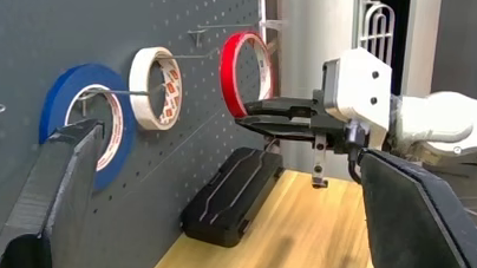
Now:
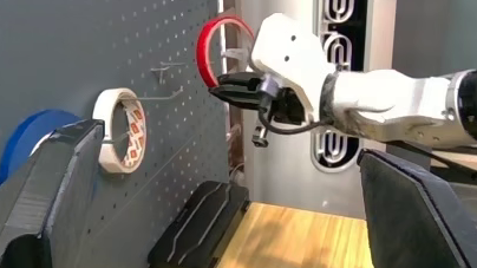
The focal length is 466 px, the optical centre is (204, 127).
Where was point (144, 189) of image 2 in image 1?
[179, 149]
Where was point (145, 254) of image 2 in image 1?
[178, 212]
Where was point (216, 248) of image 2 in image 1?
[248, 211]
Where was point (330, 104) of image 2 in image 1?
moved
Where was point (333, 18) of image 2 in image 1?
out of view
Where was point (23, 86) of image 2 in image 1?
[64, 39]
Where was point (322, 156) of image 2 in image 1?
hidden
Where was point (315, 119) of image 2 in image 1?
moved
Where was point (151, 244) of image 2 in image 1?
[184, 204]
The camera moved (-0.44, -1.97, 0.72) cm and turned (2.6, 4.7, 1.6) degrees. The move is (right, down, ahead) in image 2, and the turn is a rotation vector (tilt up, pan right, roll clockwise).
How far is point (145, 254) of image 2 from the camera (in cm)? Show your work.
Match in image 1: (178, 212)
Lens distortion: small
With the camera's turn undone = (178, 212) rotated by (-2.6, -4.7, -1.6) degrees = (142, 236)
Shift in y = 236 − 254 = -18 px
Pixels from centre = 236 − 127 = 109 px
Depth = (focal length × move down − pixels from centre × move ahead) / shift = (466 × (-1.97) − 109 × 0.72) / (-18) = (-918.02 − 78.48) / (-18) = -996.5 / (-18) = 55.4 cm
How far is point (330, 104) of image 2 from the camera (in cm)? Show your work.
Match in image 1: it moved, so can't triangulate
Estimated depth ≈ 46.1 cm
